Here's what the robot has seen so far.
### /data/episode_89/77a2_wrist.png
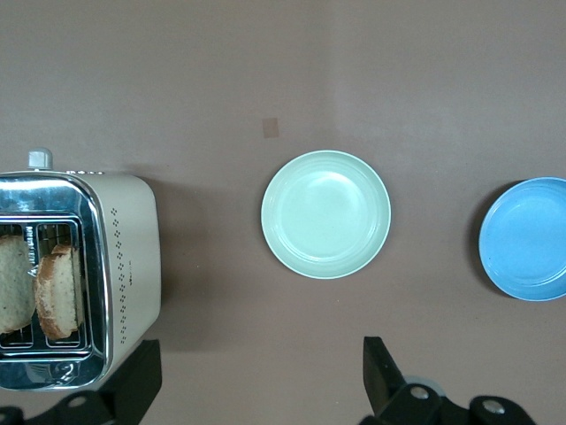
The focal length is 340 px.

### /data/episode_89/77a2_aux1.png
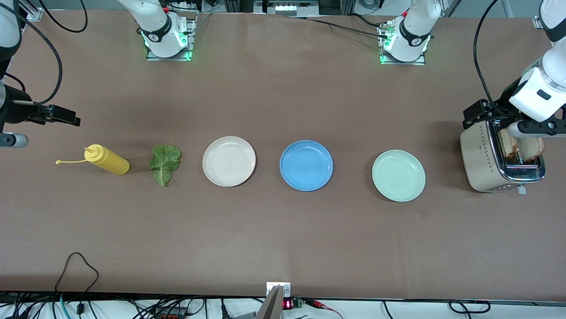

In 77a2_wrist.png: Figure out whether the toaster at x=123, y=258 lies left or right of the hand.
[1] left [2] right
[1]
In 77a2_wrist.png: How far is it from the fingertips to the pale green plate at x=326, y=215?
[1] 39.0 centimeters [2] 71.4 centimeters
[1]
